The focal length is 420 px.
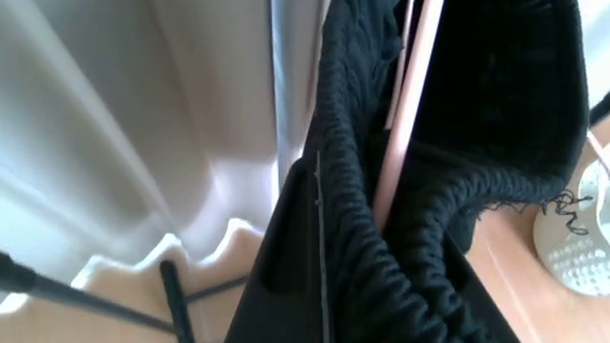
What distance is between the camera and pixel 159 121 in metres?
0.66

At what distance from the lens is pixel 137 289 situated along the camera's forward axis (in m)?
1.20

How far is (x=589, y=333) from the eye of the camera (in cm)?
116.5

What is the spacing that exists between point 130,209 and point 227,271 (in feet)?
1.28

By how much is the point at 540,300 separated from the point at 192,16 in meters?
1.21

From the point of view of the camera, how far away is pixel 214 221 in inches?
43.82

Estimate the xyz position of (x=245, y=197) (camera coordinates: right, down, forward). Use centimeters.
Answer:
(-14.8, 6.4, 106.2)

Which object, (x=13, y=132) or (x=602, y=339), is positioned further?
(x=602, y=339)

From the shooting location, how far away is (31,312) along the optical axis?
117.6 centimetres

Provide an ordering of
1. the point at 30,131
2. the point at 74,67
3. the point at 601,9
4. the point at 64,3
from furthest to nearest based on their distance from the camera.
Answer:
the point at 601,9 → the point at 30,131 → the point at 74,67 → the point at 64,3

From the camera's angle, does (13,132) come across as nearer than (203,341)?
Yes

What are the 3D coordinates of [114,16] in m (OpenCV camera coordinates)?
(-0.204, -0.167, 0.464)

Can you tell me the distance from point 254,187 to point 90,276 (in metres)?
0.60

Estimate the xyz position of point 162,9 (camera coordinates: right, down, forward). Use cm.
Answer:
(-16.4, -18.6, 49.7)

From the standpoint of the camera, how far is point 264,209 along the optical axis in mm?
1100

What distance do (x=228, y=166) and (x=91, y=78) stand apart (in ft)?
1.38

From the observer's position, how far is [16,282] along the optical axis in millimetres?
387

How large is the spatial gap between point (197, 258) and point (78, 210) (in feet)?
1.41

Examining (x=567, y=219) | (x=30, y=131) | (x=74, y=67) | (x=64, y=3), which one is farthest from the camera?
(x=567, y=219)

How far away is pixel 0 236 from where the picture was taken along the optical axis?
803mm

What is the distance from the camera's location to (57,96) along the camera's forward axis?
1.809 ft

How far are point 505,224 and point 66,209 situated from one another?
1194mm

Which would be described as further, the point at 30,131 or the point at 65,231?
the point at 65,231
